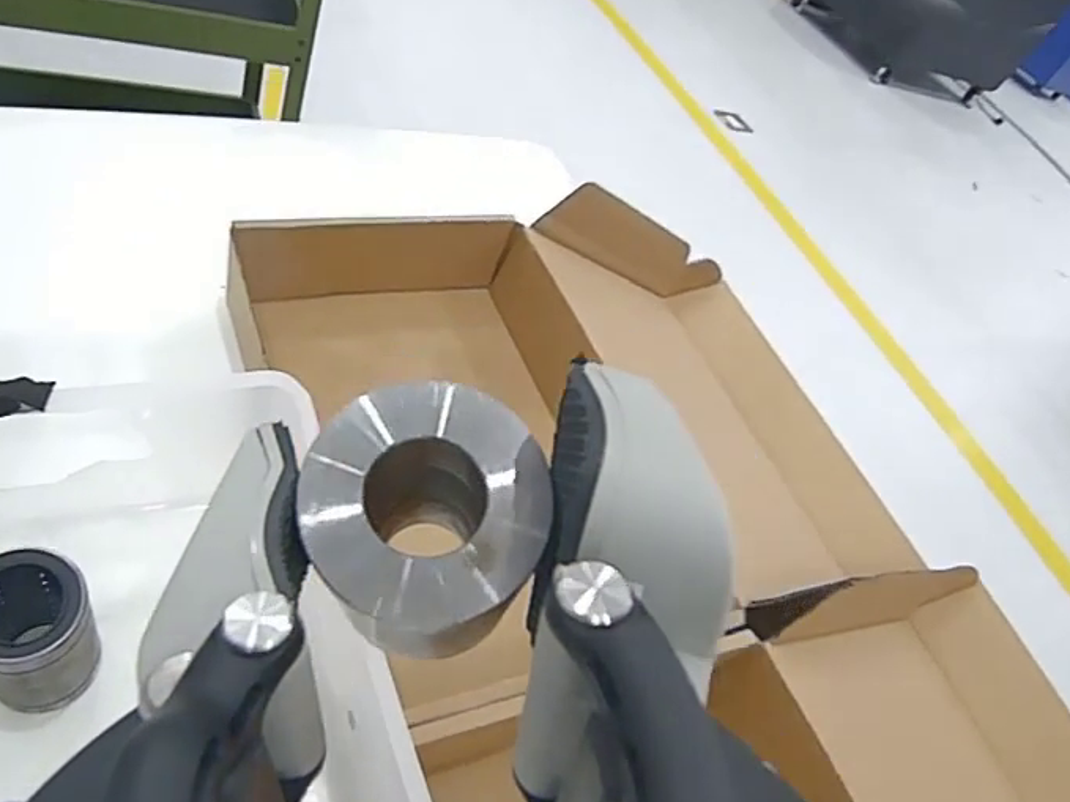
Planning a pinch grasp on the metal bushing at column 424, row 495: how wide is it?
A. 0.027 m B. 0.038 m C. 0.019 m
B. 0.038 m
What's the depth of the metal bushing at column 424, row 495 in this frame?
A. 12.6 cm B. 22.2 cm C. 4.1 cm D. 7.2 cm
A. 12.6 cm
